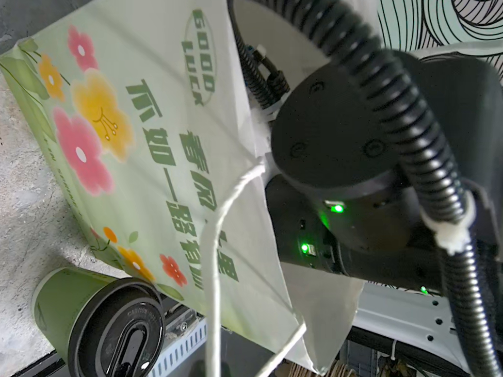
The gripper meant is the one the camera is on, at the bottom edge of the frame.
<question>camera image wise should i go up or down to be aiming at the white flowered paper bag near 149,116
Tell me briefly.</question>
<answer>Shift up.</answer>
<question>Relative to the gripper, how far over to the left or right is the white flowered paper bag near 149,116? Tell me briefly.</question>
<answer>From here, 2.7 centimeters left.</answer>
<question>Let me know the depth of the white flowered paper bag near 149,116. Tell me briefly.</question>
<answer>About 15.6 centimeters from the camera.</answer>
